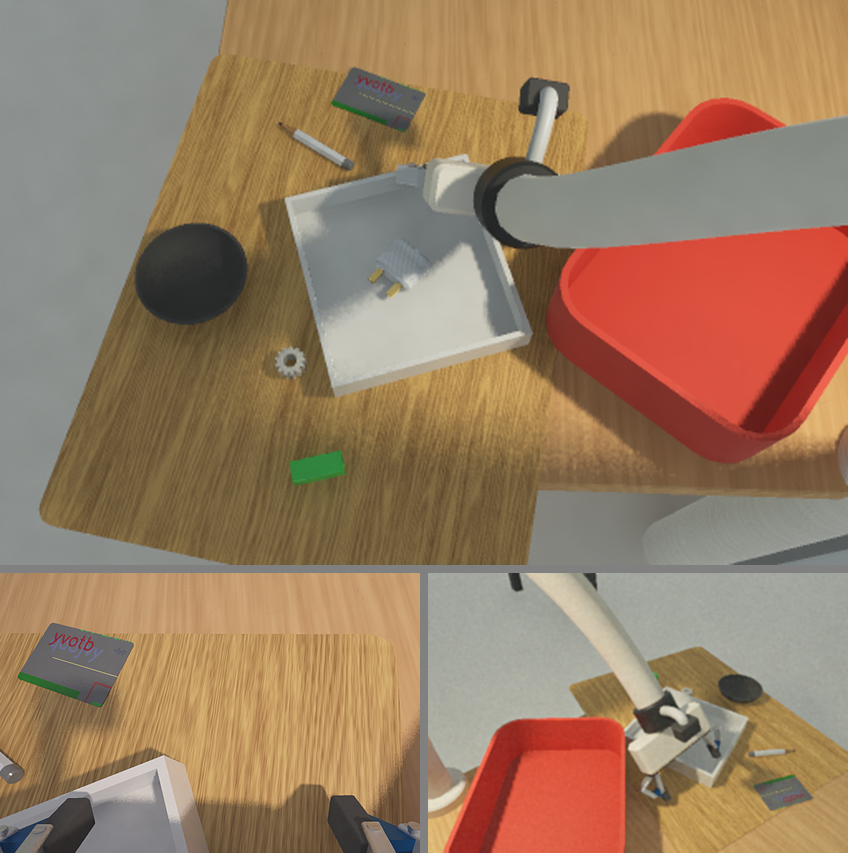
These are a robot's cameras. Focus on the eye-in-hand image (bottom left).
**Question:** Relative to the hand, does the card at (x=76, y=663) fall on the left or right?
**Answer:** left

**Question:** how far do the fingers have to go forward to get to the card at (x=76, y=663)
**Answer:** about 0.098 meters

